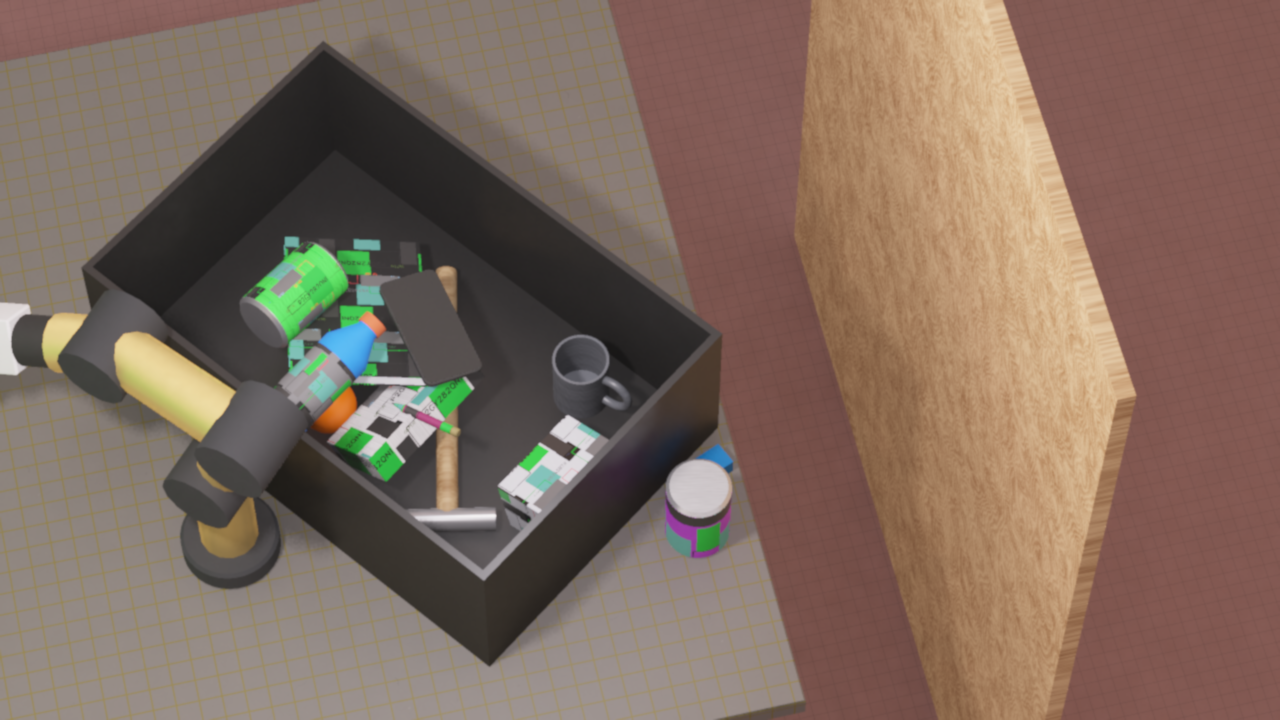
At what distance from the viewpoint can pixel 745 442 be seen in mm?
5585

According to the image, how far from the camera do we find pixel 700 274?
571.6 cm

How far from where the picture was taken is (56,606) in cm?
454.7

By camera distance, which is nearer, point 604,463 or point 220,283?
point 604,463

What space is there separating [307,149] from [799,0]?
135.5 centimetres

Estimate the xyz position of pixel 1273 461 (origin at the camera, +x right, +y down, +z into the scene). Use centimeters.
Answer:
(87.6, 14.0, 557.4)

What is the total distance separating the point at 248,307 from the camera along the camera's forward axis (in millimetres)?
4569

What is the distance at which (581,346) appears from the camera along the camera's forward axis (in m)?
4.642

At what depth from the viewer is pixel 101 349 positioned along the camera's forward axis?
4.380 meters

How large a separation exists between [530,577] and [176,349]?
47.0 cm

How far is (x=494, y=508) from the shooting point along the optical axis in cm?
458.0

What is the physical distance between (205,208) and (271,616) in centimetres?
48.4

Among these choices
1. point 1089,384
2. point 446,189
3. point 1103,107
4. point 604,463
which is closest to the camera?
point 1089,384

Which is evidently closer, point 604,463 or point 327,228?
point 604,463

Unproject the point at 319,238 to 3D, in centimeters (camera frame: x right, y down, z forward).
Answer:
(-37.5, -14.2, 471.2)

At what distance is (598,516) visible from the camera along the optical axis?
4.504 m

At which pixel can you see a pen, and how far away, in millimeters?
[428,419], 4544 millimeters

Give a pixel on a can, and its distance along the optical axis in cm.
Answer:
(698, 508), 448.8 cm

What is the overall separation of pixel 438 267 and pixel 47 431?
0.497 meters
